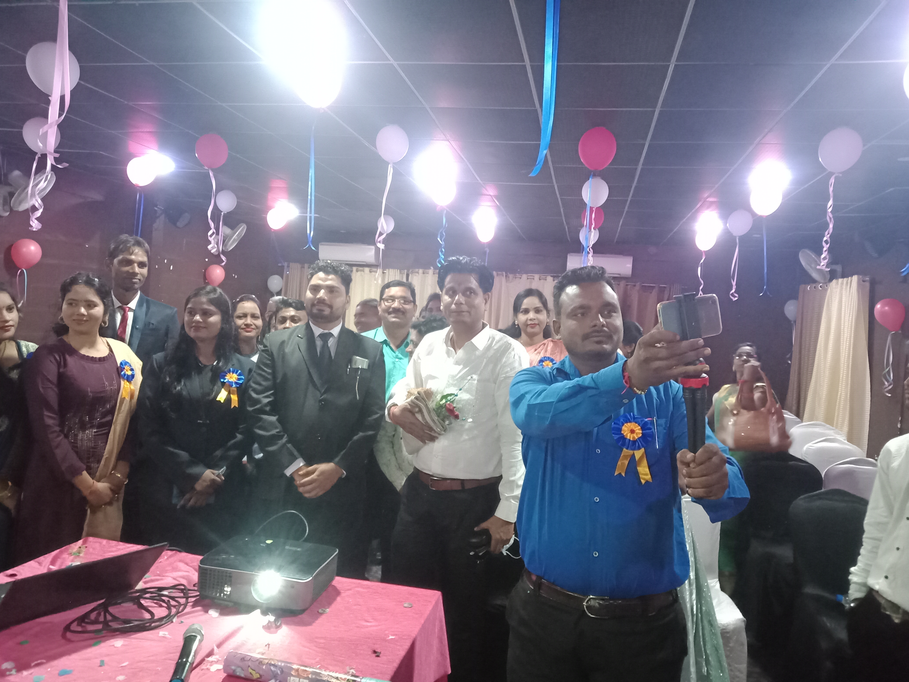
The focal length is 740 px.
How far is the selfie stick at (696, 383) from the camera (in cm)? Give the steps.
Edges: (689, 292), (696, 452)
Real size ≈ 30.2 cm
Size in pixels = √((696 − 689)² + (452 − 292)²) = 160 px
Distance = focal length × real size ÷ size in pixels = 740 × 30.2 ÷ 160 = 139.7 cm
